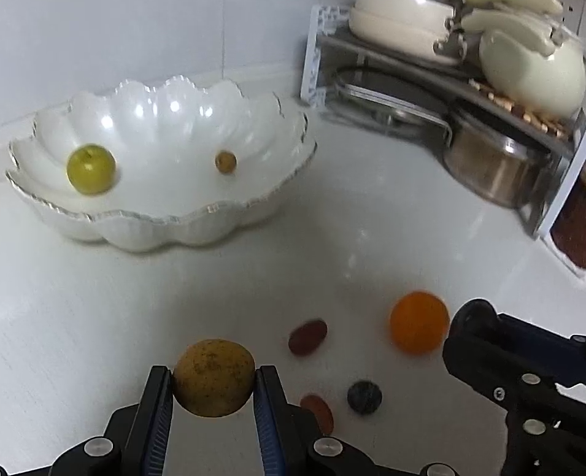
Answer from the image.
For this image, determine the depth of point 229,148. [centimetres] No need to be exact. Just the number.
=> 41
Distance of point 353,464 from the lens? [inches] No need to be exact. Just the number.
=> 3
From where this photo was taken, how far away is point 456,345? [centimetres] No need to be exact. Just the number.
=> 14
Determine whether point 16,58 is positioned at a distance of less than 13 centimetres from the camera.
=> Nope
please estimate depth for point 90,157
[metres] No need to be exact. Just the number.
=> 0.30
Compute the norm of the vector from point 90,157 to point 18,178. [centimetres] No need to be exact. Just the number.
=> 7
